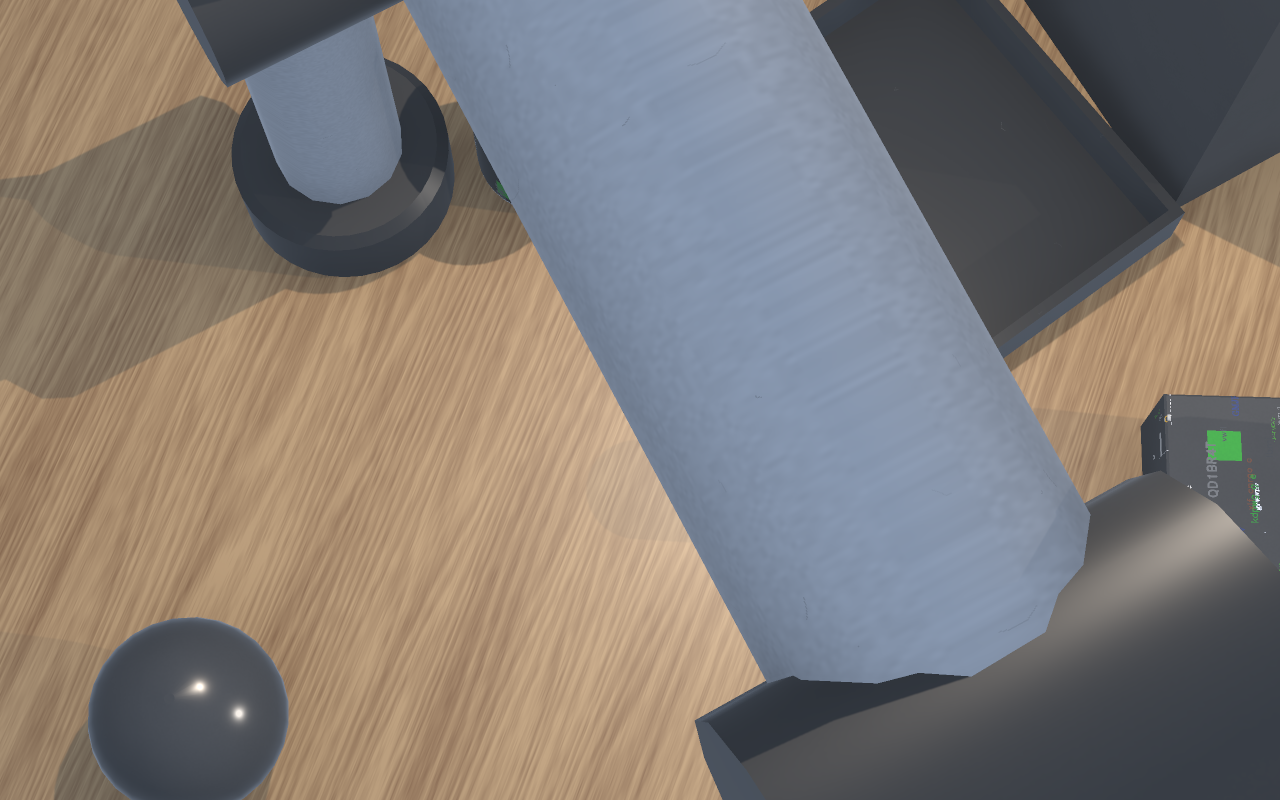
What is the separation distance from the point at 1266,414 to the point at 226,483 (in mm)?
371

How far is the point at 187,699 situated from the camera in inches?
29.09

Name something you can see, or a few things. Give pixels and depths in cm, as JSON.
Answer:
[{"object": "ball", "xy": [188, 713], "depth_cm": 73.8}]

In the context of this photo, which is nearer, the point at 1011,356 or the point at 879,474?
the point at 879,474

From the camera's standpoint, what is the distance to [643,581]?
81.8 centimetres

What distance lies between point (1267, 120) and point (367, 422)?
1.123ft

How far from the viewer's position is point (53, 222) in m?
0.861

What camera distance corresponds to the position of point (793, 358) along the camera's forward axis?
0.895ft

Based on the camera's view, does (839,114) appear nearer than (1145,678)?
No

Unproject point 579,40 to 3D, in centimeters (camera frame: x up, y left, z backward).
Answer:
(4.4, 0.7, -28.0)

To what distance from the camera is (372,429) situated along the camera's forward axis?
0.836 meters

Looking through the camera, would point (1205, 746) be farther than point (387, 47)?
No

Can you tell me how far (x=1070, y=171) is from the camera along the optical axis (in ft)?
2.831

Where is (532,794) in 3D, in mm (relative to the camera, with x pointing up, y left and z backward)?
(-138, 38, -795)

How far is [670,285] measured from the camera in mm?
277

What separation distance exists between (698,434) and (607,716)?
53.5 centimetres

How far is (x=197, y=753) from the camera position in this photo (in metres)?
0.739

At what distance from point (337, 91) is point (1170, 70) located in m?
0.291
